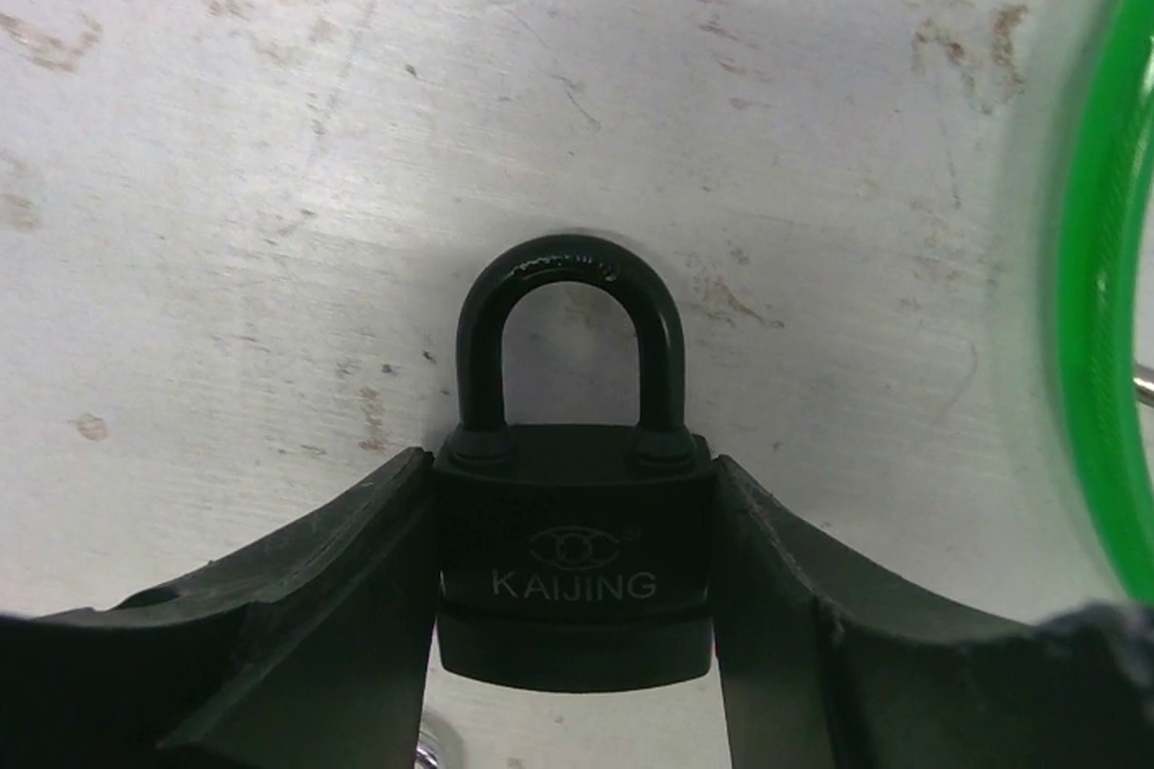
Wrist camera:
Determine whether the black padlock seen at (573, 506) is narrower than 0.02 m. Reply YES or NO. NO.
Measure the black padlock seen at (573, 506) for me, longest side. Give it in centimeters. Probably 8.6 cm.
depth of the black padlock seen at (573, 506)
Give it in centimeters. Roughly 12.5 cm.
